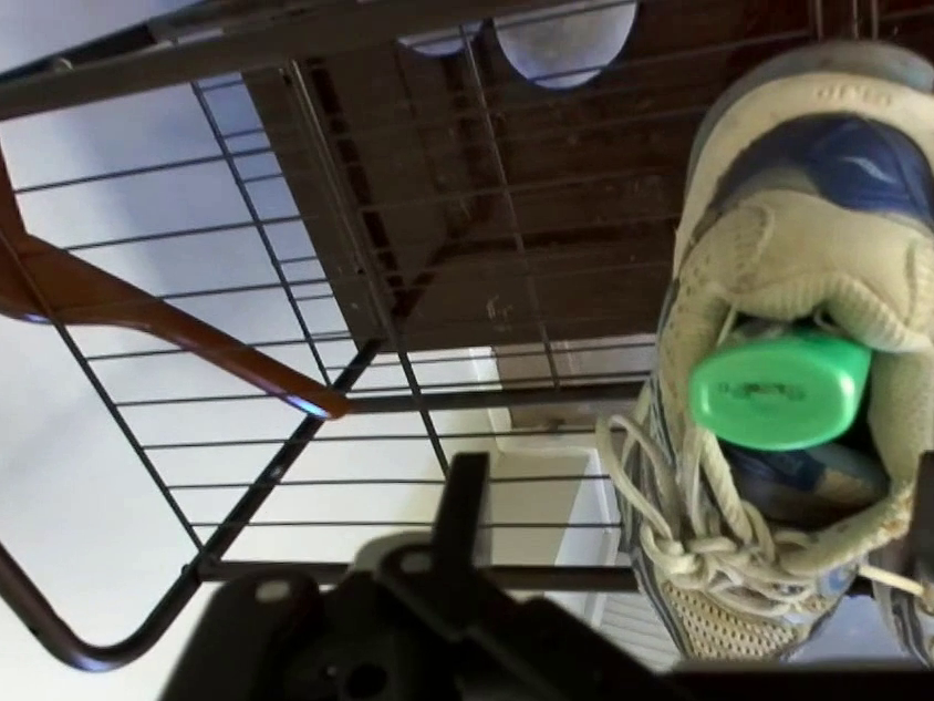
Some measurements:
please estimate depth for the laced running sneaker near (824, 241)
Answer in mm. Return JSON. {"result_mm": 195}
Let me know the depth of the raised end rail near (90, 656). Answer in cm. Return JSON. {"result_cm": 43.7}
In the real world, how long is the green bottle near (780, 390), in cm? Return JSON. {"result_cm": 4.1}
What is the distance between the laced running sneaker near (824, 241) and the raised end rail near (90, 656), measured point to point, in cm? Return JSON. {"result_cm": 43.6}
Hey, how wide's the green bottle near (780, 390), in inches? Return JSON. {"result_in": 1.1}
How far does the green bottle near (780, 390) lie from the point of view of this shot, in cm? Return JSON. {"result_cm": 19.4}
